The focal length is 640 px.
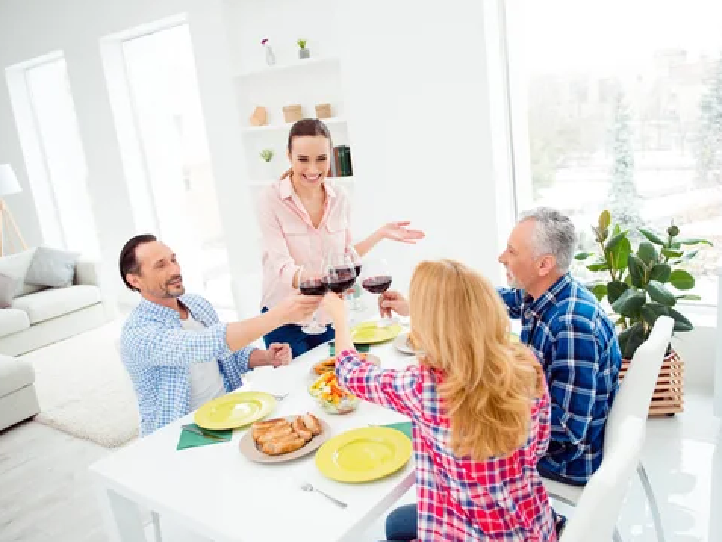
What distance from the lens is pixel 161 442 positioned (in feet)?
5.48

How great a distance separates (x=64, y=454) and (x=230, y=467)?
2.29m

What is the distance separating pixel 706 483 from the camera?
7.85ft

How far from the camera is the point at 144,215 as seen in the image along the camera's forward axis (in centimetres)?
591

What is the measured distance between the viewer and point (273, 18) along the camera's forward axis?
4434 millimetres

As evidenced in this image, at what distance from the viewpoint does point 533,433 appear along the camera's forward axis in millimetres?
1300

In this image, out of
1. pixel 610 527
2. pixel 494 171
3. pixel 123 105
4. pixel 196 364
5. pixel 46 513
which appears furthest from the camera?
pixel 123 105

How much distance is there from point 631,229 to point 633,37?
101 cm

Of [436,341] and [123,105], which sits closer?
[436,341]

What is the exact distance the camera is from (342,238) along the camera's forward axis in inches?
101

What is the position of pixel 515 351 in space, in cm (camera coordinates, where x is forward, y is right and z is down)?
(133, 32, 17)

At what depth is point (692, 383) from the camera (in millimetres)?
3151

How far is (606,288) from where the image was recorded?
286 centimetres

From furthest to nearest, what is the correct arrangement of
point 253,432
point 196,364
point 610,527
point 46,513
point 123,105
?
point 123,105 > point 46,513 > point 196,364 > point 253,432 > point 610,527

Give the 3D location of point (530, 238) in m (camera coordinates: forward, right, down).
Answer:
(1.69, 0.45, -0.09)

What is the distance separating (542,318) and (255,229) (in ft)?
11.3

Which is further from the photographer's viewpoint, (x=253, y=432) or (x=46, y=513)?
(x=46, y=513)

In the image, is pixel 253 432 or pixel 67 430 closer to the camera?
pixel 253 432

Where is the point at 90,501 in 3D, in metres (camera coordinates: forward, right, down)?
(2.88, -1.19, 1.02)

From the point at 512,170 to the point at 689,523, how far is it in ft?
7.28

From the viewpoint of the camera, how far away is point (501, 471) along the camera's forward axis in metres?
1.26

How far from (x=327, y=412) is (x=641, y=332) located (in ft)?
5.61

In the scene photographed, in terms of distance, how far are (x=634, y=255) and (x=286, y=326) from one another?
1.68 m
